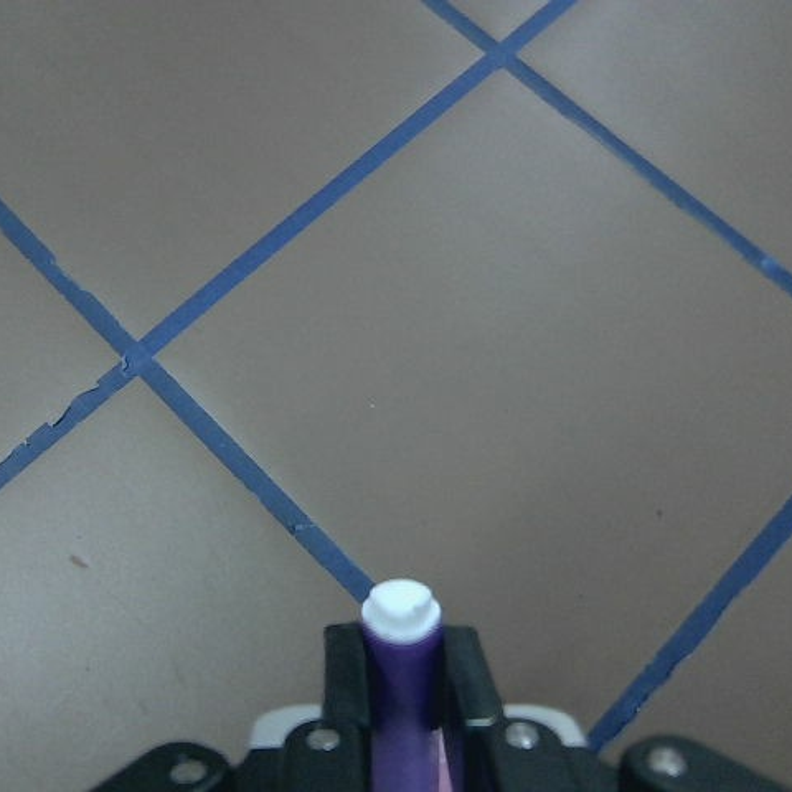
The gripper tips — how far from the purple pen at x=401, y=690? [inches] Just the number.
0.6
